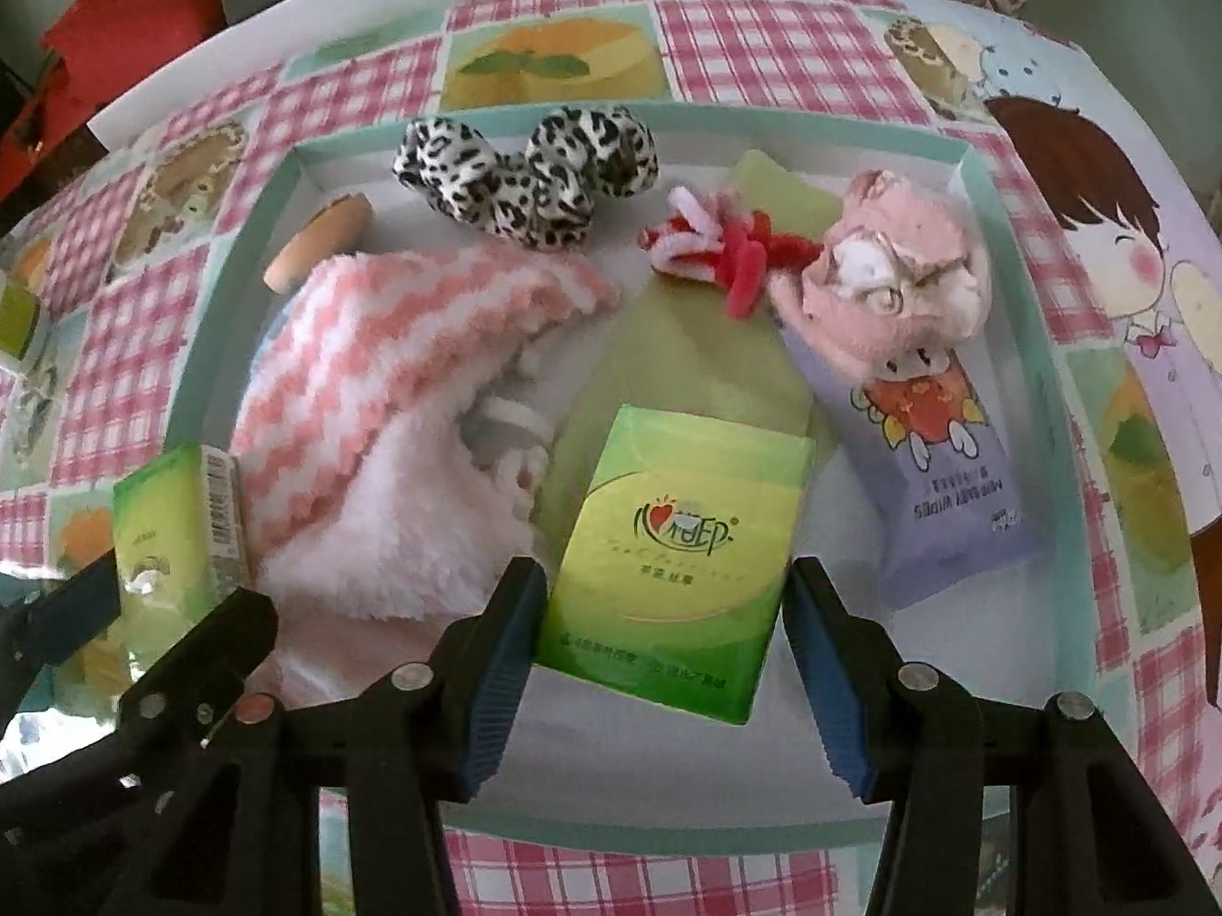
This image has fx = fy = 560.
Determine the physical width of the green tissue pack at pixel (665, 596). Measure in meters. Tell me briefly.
Edge to edge, the green tissue pack at pixel (665, 596) spans 0.043 m.
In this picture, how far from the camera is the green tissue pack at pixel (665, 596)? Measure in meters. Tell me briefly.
The green tissue pack at pixel (665, 596) lies at roughly 0.104 m from the camera.
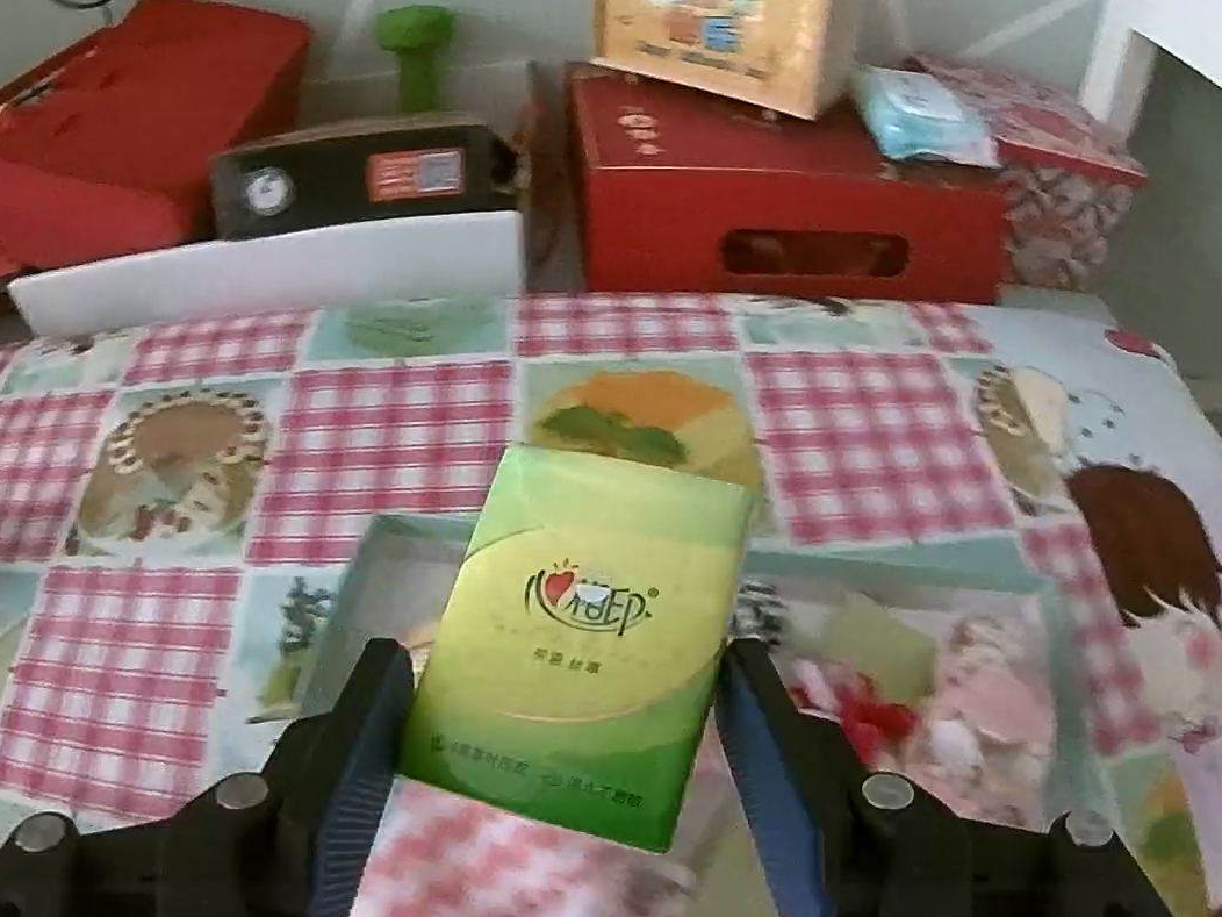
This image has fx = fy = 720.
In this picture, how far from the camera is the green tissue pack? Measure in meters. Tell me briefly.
The green tissue pack lies at roughly 0.105 m from the camera.
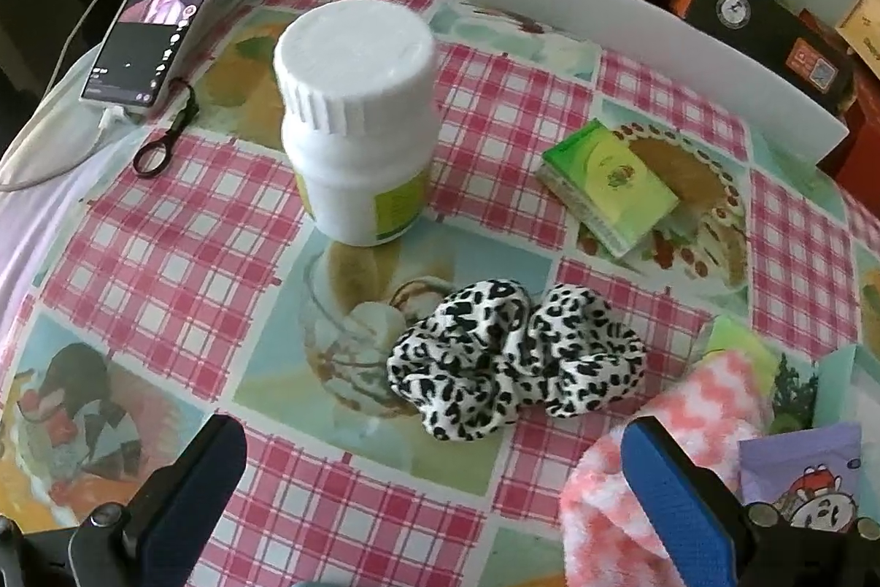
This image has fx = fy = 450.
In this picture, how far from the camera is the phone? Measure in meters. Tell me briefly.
The phone lies at roughly 0.215 m from the camera.
